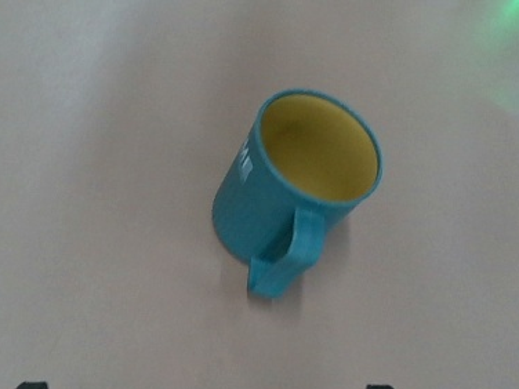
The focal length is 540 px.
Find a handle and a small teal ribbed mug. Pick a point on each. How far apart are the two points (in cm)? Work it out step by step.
Handle: pixel (271, 277), depth ≈ 31.7 cm
Small teal ribbed mug: pixel (308, 163), depth ≈ 34.4 cm
Difference in the image plane ≈ 7.4 cm
Depth difference = 34.4 - 31.7 = 2.7 cm
Straight-line distance = sqrt(difference in the image plane^2 + depth difference^2) = sqrt(7.4^2 + 2.7^2) = 7.9 cm
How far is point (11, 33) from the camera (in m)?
0.392
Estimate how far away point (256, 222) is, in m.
0.312
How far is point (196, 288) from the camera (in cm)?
33.5
